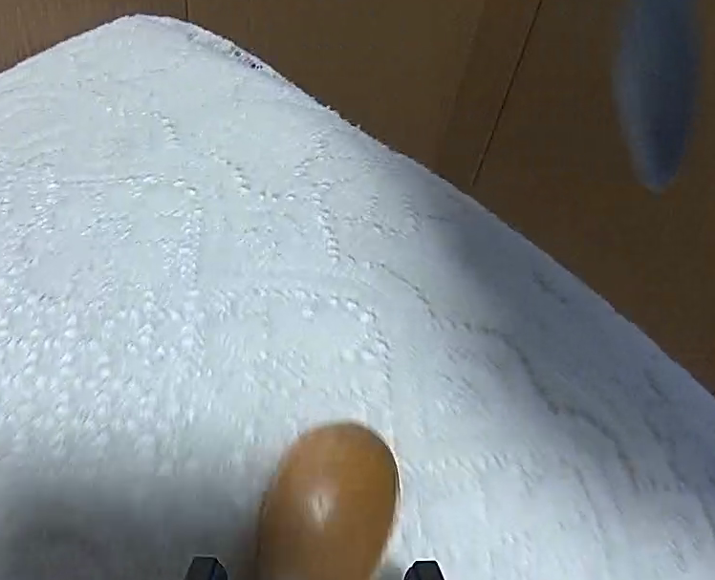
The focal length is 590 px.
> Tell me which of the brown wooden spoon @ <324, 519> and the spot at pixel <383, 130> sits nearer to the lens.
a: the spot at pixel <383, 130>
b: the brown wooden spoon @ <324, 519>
b
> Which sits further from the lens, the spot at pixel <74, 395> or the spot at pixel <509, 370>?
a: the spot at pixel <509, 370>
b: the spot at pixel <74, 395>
a
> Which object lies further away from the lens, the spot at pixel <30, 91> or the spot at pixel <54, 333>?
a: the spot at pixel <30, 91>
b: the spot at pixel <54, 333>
a
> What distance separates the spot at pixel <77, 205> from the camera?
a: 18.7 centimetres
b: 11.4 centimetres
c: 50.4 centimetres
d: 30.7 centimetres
a
